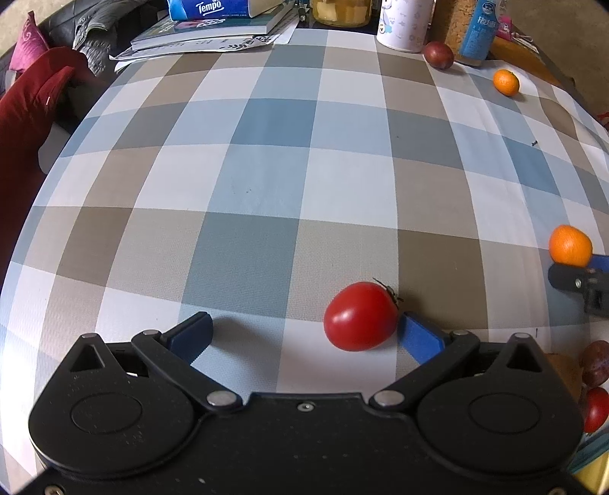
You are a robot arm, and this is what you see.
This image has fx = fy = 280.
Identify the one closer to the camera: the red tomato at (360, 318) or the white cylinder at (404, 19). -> red tomato
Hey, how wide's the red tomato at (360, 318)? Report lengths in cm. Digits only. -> 3.7
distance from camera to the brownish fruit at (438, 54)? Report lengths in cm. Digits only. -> 25.4
